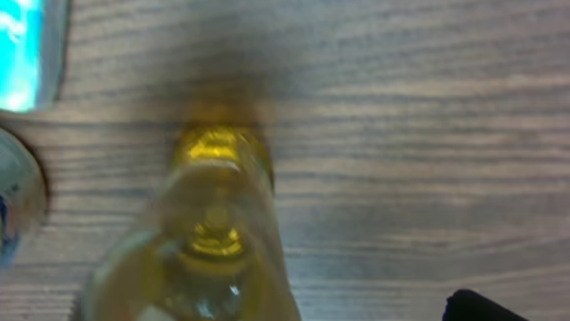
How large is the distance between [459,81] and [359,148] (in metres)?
0.050

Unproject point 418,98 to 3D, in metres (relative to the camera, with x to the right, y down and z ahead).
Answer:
(0.056, -0.027, 0.195)

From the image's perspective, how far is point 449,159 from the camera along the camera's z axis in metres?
0.202

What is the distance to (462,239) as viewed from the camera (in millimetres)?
211

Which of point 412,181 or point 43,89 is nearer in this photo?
point 43,89

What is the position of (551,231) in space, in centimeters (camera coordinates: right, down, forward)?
(11.8, 3.1, 21.4)

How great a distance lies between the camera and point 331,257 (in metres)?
0.209

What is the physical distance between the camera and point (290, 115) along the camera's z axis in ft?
0.631

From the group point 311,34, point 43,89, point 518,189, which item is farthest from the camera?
point 518,189

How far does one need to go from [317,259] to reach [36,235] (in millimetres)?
130

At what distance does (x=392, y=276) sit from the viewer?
21.3 centimetres

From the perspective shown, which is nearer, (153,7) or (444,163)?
(153,7)

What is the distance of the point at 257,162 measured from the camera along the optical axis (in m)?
0.191

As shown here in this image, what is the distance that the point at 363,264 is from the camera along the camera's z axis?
0.691ft

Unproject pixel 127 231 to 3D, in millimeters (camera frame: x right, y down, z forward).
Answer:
(-73, 33, 198)

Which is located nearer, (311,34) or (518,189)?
(311,34)

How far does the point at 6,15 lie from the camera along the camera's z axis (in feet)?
0.482

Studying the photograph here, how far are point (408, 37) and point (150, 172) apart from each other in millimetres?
124

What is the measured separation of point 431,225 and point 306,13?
0.357ft

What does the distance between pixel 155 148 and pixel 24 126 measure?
0.060 m

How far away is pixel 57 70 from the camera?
0.563 feet

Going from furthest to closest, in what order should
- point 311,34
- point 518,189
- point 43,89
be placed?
point 518,189 → point 311,34 → point 43,89

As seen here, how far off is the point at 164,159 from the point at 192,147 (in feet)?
0.056
